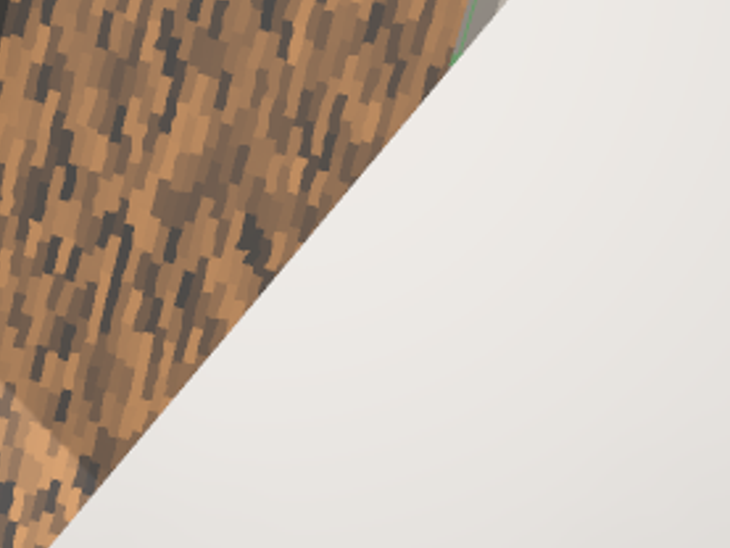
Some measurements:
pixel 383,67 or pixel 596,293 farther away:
pixel 383,67
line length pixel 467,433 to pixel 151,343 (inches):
32.4
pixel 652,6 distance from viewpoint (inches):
6.3
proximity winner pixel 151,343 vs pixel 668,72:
pixel 668,72
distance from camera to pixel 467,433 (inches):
6.8
